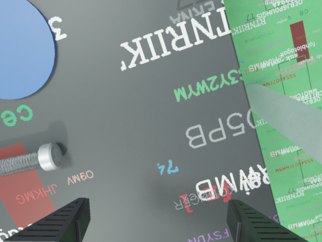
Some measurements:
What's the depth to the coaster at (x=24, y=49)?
23.2 centimetres.
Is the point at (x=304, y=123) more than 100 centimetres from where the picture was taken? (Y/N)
N.
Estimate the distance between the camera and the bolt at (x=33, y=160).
24.4 centimetres.
